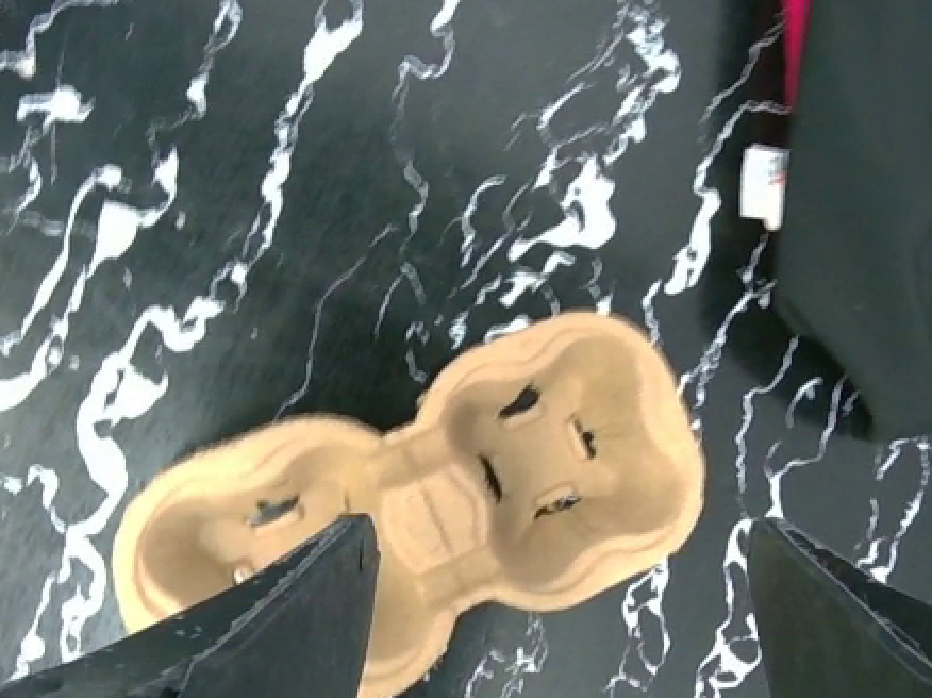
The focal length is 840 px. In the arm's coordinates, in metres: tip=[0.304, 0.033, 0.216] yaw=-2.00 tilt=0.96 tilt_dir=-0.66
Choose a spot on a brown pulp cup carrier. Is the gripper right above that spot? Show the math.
Brown pulp cup carrier: pixel (541, 479)
Where the gripper would land: (427, 503)
Error right in the image ≈ 0.055 m
Error up in the image ≈ 0.008 m
Image right, in the arm's axes = (cos(yaw), sin(yaw)) = (cos(-2.00), sin(-2.00)) = (-0.416, -0.909)
Image up, in the arm's axes = (-sin(yaw), cos(yaw)) = (0.909, -0.416)
Move = error right × image right + error up × image up = 0.055 × (-0.416, -0.909) + 0.008 × (0.909, -0.416) = (-0.016, -0.053) m
New position = tip + move = (0.304, 0.033) + (-0.016, -0.053) = (0.288, -0.020) m
Length of the move = √((-0.016)² + (-0.053)²) = 0.055 m
Lined up (within 0.02 m)? 0.055 ≥ 0.02, so no
